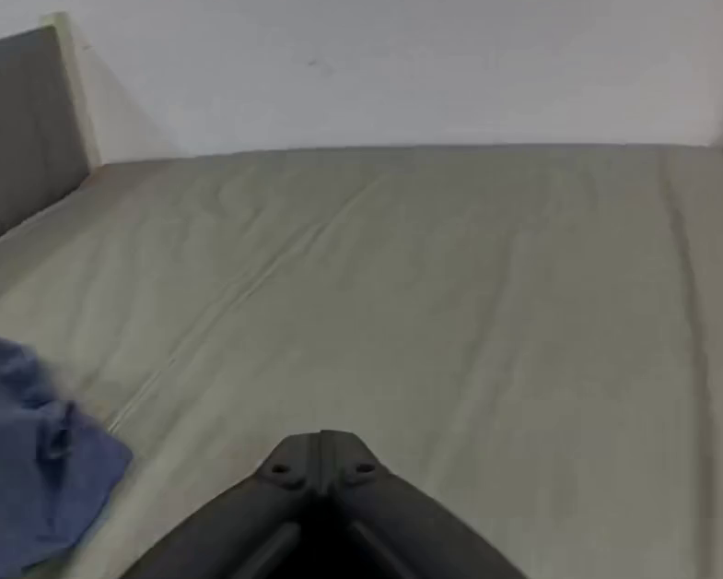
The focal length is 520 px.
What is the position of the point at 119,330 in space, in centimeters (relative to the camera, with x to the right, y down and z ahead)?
(-27.7, 5.3, 56.0)

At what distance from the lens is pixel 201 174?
97.2cm

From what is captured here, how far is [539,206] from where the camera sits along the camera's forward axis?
2.366 ft

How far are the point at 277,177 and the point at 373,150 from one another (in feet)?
0.65

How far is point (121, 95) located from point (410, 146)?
665 mm

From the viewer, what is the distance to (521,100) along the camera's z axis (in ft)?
3.01

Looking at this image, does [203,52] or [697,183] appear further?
[203,52]

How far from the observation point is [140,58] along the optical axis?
99.0cm

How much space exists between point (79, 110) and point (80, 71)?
0.09 meters

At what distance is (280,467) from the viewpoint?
3.83 inches

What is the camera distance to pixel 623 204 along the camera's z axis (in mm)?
704

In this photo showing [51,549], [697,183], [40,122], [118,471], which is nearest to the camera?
[51,549]

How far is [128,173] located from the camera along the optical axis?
103.7cm

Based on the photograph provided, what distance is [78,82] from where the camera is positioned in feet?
3.35

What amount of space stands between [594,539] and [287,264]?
18.57 inches

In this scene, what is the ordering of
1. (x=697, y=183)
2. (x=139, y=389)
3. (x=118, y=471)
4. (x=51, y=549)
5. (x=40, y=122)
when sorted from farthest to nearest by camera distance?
(x=40, y=122) → (x=697, y=183) → (x=139, y=389) → (x=118, y=471) → (x=51, y=549)

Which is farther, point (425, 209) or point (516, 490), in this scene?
point (425, 209)

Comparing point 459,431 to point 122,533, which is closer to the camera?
point 122,533

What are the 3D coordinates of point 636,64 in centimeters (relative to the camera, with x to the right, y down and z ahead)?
(52.6, -40.1, 83.7)

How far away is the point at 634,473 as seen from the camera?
351 mm

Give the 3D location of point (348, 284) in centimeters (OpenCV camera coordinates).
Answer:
(-1.5, -0.6, 60.2)

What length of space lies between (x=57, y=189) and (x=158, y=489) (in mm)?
865

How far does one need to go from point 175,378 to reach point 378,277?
0.837ft
